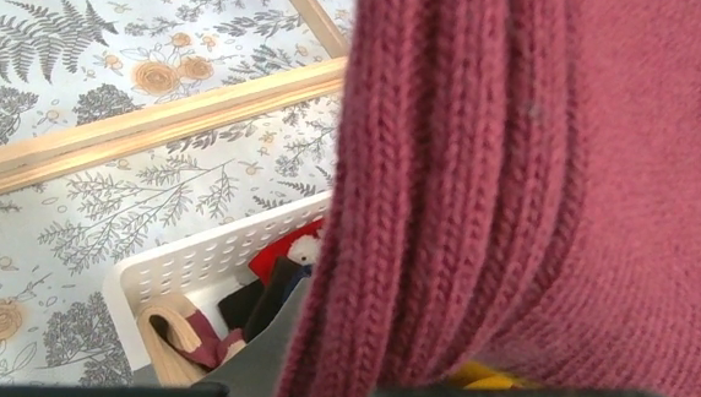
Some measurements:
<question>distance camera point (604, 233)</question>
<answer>About 6.7 centimetres</answer>
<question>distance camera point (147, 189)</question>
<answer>About 42.6 centimetres</answer>
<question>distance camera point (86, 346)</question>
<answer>About 35.0 centimetres</answer>
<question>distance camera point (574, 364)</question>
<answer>About 7.1 centimetres</answer>
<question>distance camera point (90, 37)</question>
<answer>About 48.5 centimetres</answer>
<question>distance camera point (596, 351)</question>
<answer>About 7.0 centimetres</answer>
